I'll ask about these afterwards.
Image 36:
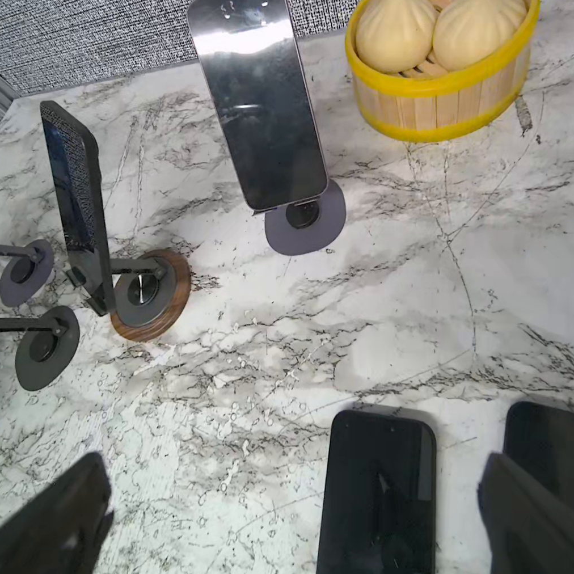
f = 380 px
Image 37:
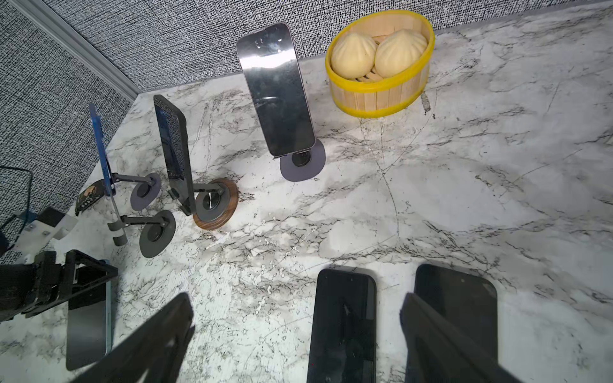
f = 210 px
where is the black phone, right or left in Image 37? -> Left
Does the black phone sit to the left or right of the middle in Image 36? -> Left
